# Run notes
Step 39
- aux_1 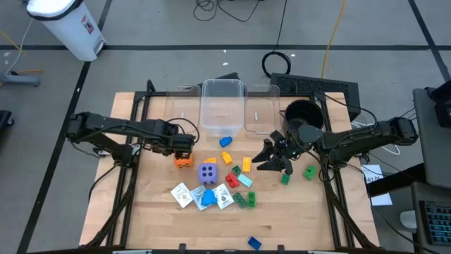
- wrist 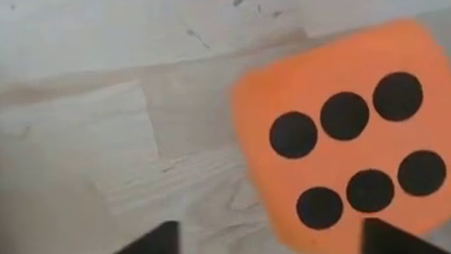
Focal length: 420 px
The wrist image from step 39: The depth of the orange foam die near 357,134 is 14 centimetres.
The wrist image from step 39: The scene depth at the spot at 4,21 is 24 centimetres.
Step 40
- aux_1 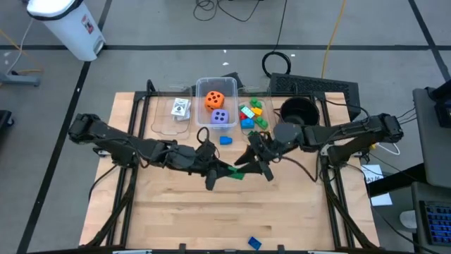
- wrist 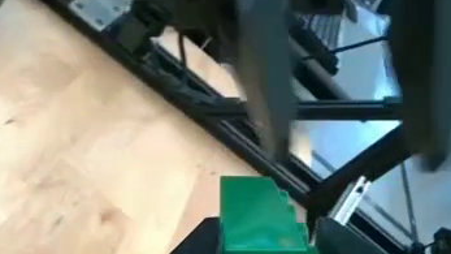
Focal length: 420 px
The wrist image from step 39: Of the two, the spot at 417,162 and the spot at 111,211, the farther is the spot at 111,211.
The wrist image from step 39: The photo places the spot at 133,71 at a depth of 24 centimetres.
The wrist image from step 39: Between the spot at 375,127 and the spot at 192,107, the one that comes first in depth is the spot at 375,127.
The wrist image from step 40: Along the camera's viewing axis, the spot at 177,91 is 58 centimetres out.
